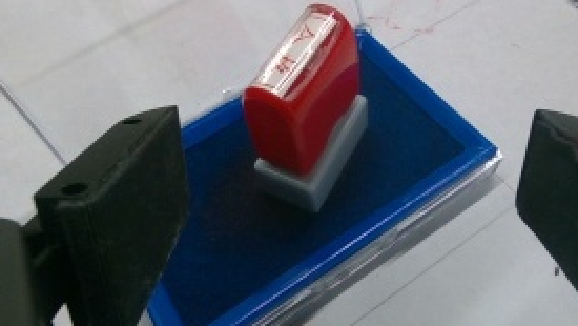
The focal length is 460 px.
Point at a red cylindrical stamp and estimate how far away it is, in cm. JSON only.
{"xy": [299, 93], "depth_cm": 12.7}
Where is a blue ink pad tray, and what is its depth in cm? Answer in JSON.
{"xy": [265, 259], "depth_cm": 15.5}
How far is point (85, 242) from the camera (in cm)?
7.1
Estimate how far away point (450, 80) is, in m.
0.205
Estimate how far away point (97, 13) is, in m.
0.250
